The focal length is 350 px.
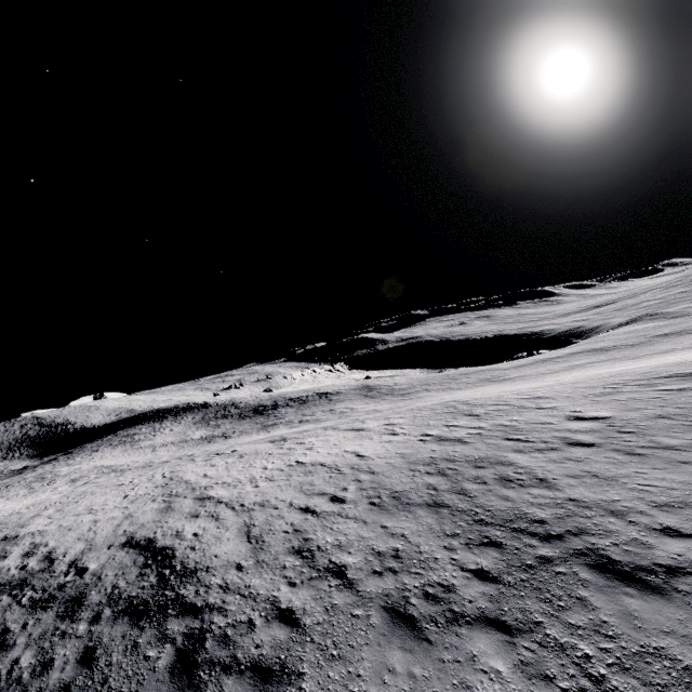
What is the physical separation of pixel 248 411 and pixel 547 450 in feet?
213

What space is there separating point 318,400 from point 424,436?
1918 inches

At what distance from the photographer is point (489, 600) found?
6.54 metres

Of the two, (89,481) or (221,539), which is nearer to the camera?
(221,539)

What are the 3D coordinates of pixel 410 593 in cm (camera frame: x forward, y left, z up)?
(706, -131, -504)

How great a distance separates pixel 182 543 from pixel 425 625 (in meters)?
7.80

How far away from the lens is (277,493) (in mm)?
12852

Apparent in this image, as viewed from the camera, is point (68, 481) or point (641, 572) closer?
point (641, 572)

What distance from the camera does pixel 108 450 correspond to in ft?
186

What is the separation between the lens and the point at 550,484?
1001 cm

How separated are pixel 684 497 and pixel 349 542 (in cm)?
821

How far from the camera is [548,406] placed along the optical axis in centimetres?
1786

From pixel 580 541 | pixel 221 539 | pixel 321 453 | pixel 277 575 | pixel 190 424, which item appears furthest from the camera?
pixel 190 424

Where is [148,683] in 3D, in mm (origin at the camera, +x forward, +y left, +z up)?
(6180, 3524, -6035)

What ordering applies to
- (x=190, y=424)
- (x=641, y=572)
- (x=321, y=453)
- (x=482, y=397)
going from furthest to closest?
(x=190, y=424)
(x=482, y=397)
(x=321, y=453)
(x=641, y=572)

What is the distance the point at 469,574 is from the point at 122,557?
390 inches

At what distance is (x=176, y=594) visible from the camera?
27.3 ft

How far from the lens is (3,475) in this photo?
66.0m

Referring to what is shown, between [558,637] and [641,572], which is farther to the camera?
[641,572]

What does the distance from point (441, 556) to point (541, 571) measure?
2014mm

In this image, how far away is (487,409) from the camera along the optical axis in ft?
65.0

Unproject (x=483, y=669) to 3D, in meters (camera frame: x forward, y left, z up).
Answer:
(5.32, -2.12, -4.98)

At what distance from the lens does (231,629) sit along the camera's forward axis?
7.02m
